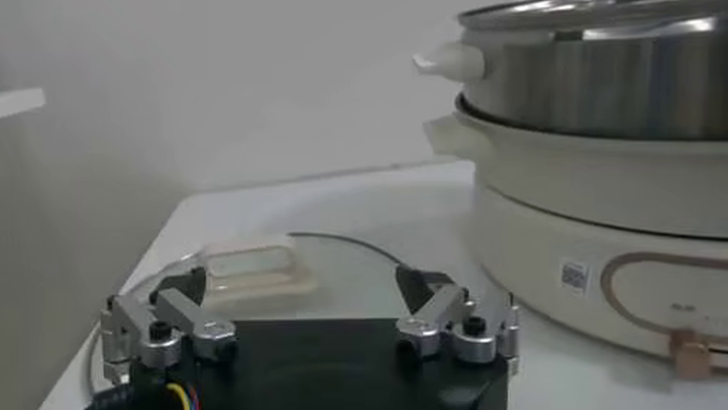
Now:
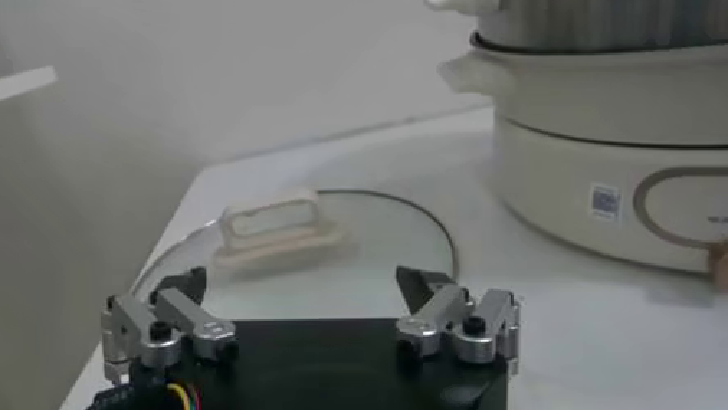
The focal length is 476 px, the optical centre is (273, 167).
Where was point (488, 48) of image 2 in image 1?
[471, 113]
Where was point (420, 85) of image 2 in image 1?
[407, 133]
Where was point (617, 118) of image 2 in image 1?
[590, 198]
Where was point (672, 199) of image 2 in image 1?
[638, 282]
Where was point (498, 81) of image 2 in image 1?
[479, 147]
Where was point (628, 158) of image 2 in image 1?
[598, 238]
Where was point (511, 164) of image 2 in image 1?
[487, 228]
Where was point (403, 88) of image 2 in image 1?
[390, 134]
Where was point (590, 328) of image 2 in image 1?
[553, 405]
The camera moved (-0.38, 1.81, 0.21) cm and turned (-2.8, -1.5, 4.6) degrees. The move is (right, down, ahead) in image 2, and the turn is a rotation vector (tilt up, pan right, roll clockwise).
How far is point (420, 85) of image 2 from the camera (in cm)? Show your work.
Same point in image 1: (407, 133)
Lens distortion: small
Corrected for the turn = (407, 133) rotated by (2.8, 1.5, -4.6) degrees = (417, 98)
Shift in y = 98 - 85 = 13 px
Pixels from centre = 98 - 167 = -69 px
Depth = (focal length * move down - pixels from centre * move ahead) / shift = (476 * 1.81 - (-69) * 0.21) / 13 = (861.56 - (-14.49)) / 13 = 876.05 / 13 = 67.4 cm
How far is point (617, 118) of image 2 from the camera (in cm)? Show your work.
Same point in image 1: (590, 198)
Lens distortion: small
Corrected for the turn = (590, 198) rotated by (2.8, 1.5, -4.6) degrees = (609, 149)
Shift in y = 149 - 118 = 31 px
Pixels from centre = 149 - 167 = -18 px
Depth = (focal length * move down - pixels from centre * move ahead) / shift = (476 * 1.81 - (-18) * 0.21) / 31 = (861.56 - (-3.78)) / 31 = 865.34 / 31 = 27.9 cm
